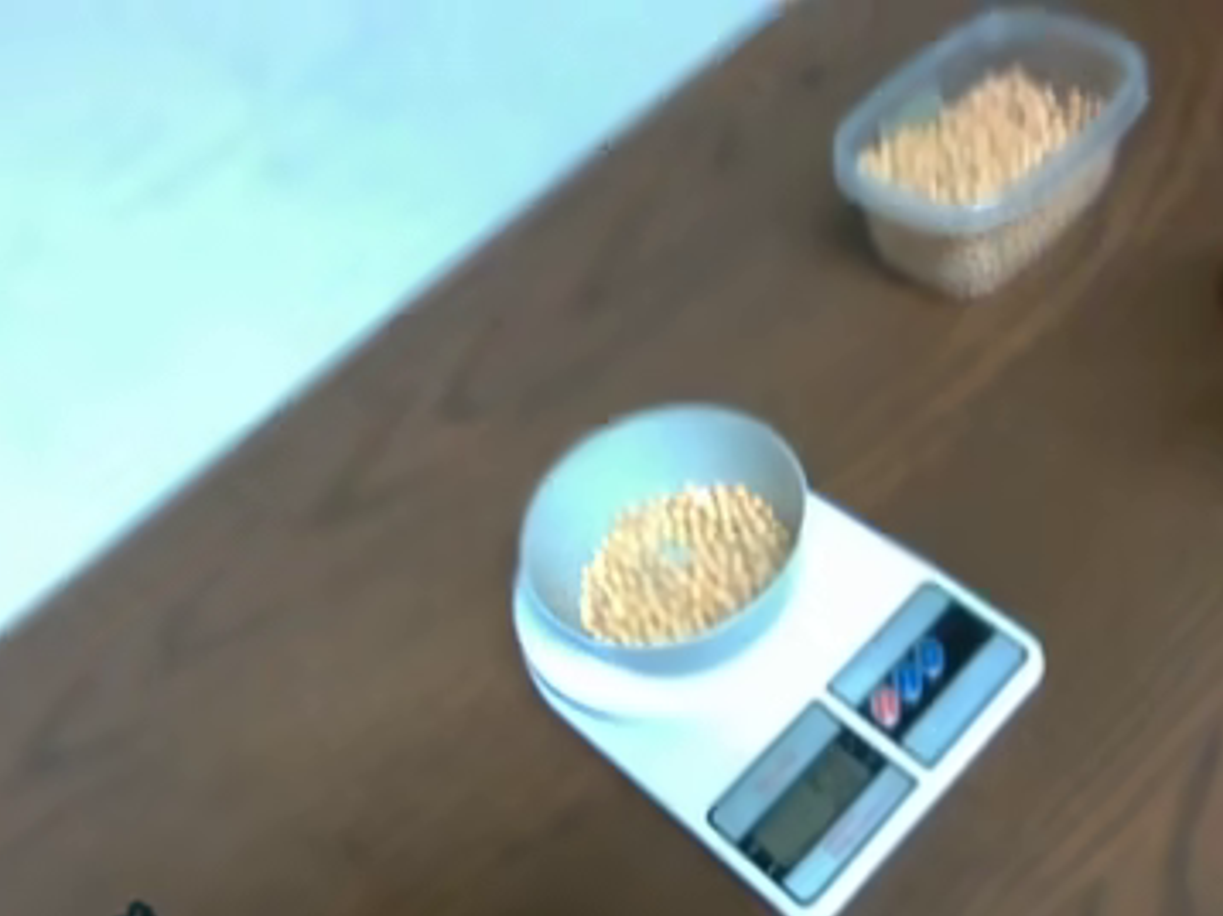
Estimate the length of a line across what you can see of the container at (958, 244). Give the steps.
Actual size ~ 12.5 cm
Opposite edges: (920, 53), (1071, 221)
Size in pixels = sqrt((1071 - 920)**2 + (221 - 53)**2) = 226 px
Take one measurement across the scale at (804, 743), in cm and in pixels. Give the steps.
Actual size ~ 15.3 cm
Opposite edges: (645, 788), (875, 530)
Size in pixels = sqrt((875 - 645)**2 + (788 - 530)**2) = 346 px
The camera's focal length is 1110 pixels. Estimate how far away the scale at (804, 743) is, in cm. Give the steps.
Distance = focal length * actual size / size in pixels = 1110 * 15.3 / 346 = 49.1 cm
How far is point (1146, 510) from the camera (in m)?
0.505
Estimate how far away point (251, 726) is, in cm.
53.9
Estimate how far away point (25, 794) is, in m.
0.545
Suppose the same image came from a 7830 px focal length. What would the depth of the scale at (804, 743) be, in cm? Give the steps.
Distance = focal length * actual size / size in pixels = 7830 * 15.3 / 346 = 346.2 cm
